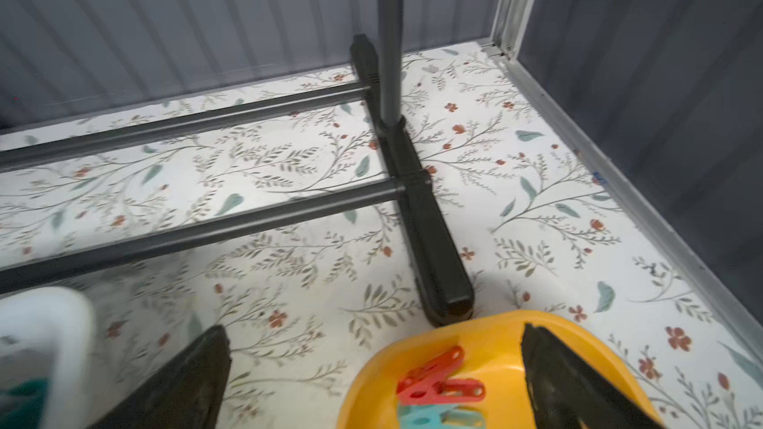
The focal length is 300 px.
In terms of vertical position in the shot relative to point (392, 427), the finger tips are further up.
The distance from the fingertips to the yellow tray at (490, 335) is 130 millimeters.
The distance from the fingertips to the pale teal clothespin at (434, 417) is 150 millimeters.
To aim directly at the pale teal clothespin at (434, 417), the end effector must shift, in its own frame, down.
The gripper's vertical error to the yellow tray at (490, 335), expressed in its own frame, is 87 millimeters down.
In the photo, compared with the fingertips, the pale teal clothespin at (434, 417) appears lower.
